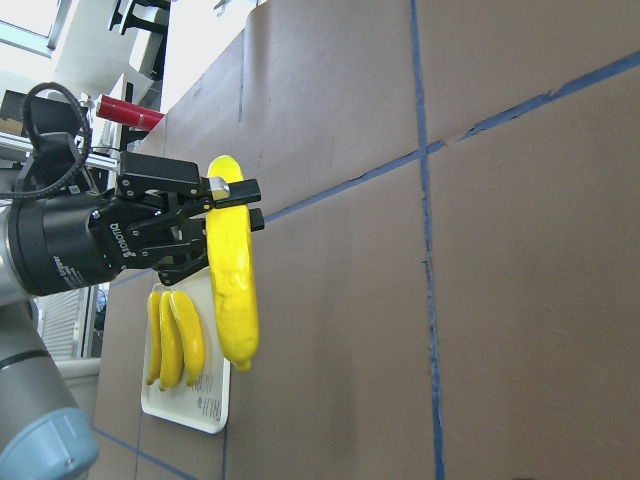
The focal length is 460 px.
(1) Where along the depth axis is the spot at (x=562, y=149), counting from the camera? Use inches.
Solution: It's 13.9 in away.
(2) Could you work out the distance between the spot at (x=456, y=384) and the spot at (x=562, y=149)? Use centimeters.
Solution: Around 21.0 cm.
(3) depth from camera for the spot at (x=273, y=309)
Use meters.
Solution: Roughly 0.645 m.
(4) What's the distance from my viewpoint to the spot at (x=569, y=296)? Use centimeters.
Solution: Estimated at 33.4 cm.
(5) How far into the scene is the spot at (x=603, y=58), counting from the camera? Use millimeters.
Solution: About 340 mm.
